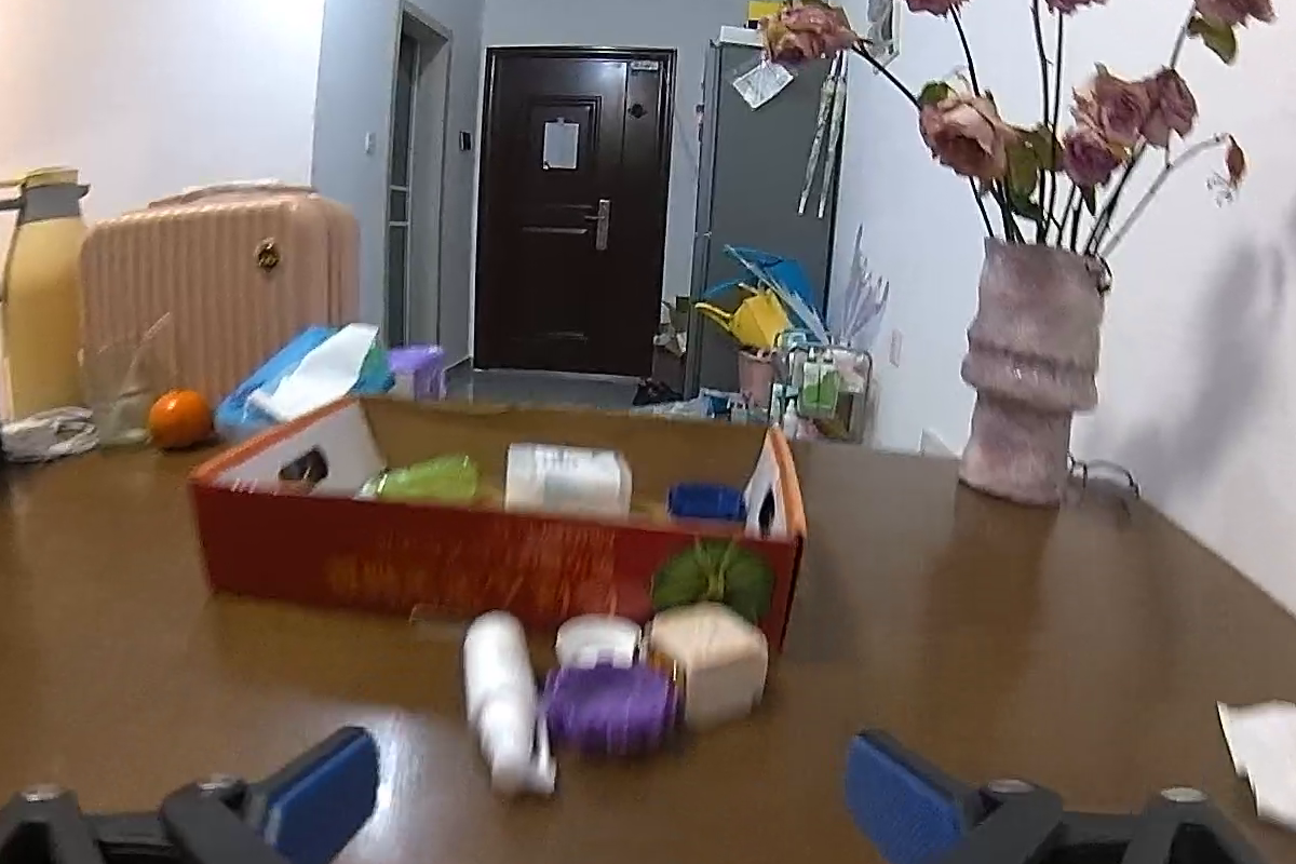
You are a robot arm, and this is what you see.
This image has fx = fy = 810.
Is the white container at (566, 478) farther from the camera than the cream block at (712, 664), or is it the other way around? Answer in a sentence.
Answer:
As for the white container at (566, 478) and the cream block at (712, 664), the farther away is the white container.
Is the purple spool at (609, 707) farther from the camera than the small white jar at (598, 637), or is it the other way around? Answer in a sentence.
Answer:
As for the purple spool at (609, 707) and the small white jar at (598, 637), the farther away is the small white jar.
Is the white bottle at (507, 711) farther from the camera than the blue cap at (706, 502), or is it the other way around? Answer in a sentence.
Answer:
As for the white bottle at (507, 711) and the blue cap at (706, 502), the farther away is the blue cap.
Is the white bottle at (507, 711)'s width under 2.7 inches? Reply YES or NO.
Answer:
YES
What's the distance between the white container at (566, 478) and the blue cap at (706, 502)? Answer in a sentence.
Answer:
The white container at (566, 478) and the blue cap at (706, 502) are 10.4 centimeters apart.
